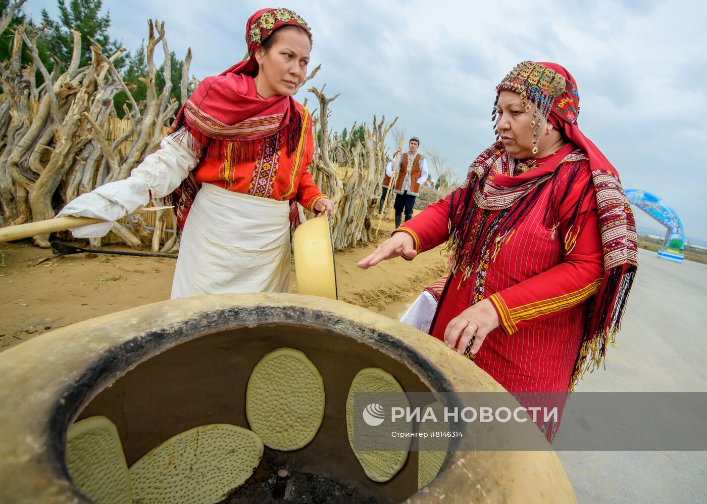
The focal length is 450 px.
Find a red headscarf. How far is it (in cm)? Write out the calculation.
Position in the image: (605, 188)
Edges: (546, 63), (602, 358)
Span in the image = sqrt((602 - 546)^2 + (358 - 63)^2) = 300 px
Physical span: about 78.4 cm
Distance from the camera = focal length * physical span / span in the image = 450 * 78.4 / 300 = 117.6 cm
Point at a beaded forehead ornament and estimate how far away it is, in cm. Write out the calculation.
Position in the image: (540, 95)
Edges: (504, 77), (577, 115)
Span in the image = sqrt((577 - 504)^2 + (115 - 77)^2) = 82 px
Physical span: about 21.9 cm
Distance from the camera = focal length * physical span / span in the image = 450 * 21.9 / 82 = 120.2 cm
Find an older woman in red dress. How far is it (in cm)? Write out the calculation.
Position in the image: (531, 242)
Edges: (539, 64), (548, 438)
Span in the image = sqrt((548 - 539)^2 + (438 - 64)^2) = 374 px
Physical span: about 101.4 cm
Distance from the camera = focal length * physical span / span in the image = 450 * 101.4 / 374 = 122.0 cm
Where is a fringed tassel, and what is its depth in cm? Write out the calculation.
Position in the image: (604, 319)
Edges: (572, 390), (627, 264)
Span in the image = sqrt((627 - 572)^2 + (390 - 264)^2) = 137 px
Physical span: about 35.3 cm
Distance from the camera = focal length * physical span / span in the image = 450 * 35.3 / 137 = 115.9 cm
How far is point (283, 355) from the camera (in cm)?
115.4
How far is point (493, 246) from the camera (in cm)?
125.3
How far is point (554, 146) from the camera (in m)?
1.258
